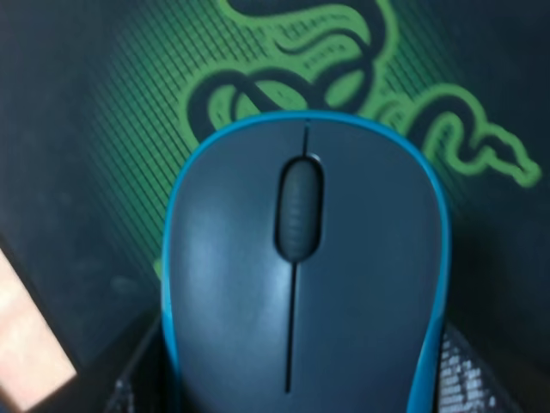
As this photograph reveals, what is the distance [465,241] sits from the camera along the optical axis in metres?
0.204

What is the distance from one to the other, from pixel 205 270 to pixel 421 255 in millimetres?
43

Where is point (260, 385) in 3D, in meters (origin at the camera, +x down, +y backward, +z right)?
(0.033, -0.099, -0.002)

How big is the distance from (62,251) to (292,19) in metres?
0.132

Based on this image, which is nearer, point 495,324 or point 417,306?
point 417,306

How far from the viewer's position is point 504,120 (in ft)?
0.661

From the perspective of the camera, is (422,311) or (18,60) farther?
(18,60)

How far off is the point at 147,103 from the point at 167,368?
129 millimetres

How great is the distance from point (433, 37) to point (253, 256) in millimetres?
143

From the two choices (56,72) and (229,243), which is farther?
(56,72)

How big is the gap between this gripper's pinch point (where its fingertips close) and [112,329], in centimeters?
11.9

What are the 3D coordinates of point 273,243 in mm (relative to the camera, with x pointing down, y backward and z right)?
(7, -103, 0)

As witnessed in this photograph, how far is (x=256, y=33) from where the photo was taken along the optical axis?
20.5 cm

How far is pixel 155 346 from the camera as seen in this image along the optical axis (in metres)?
0.102

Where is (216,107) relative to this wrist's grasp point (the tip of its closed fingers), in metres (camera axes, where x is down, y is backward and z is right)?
(-0.071, -0.087, -0.027)

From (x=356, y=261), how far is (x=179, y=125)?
12.6 centimetres

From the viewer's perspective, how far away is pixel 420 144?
0.206 metres

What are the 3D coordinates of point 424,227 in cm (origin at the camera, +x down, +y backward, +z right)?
(0.4, -10.5, 3.1)

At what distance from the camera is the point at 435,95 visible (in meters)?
0.204

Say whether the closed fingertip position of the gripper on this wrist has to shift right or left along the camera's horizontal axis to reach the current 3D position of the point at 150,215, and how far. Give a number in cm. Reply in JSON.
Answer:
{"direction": "left", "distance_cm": 5.4}

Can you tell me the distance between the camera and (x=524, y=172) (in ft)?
0.658

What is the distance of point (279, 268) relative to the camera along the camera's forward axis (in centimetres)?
10.2

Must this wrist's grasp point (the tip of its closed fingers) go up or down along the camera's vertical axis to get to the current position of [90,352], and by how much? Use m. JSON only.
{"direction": "down", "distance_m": 0.028}

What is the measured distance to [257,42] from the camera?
205 millimetres
